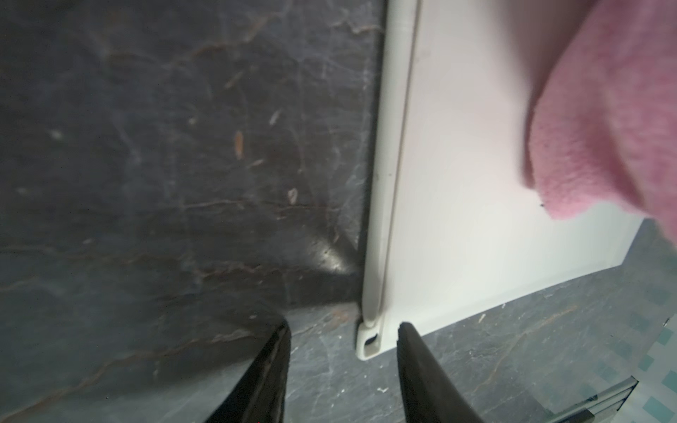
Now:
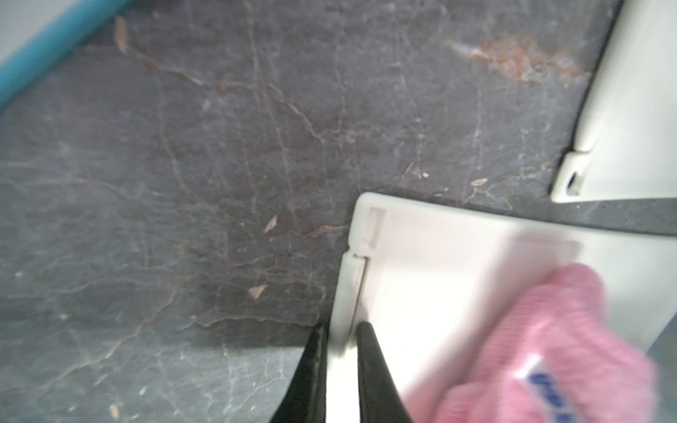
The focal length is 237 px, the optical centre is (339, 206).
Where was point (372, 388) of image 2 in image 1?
on the gripper
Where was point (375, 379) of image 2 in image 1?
on the gripper
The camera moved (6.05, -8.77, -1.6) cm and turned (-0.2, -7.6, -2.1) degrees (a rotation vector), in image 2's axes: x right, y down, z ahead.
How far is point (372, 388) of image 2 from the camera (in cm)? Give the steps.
Same point in image 1: it moves with the camera, so can't triangulate
Depth by eye ~ 6.4 cm
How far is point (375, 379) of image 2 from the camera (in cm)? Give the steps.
Same point in image 1: it moves with the camera, so can't triangulate
Depth by eye ~ 6.6 cm
